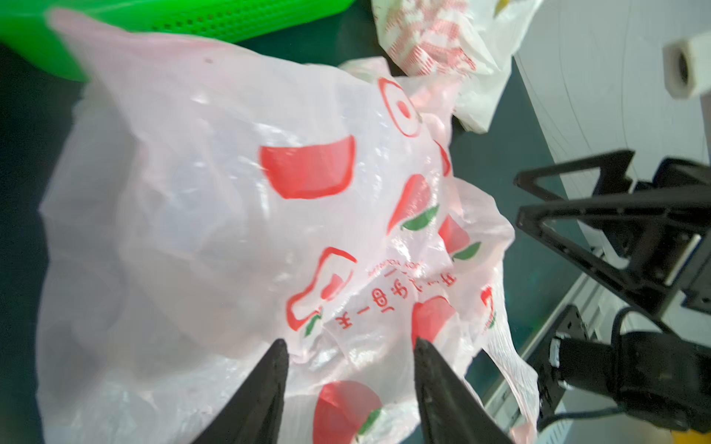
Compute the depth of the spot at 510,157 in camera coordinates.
approximately 43.5 cm
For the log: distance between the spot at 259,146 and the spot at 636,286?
approximately 20.0 cm
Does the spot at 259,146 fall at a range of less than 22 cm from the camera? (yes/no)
yes
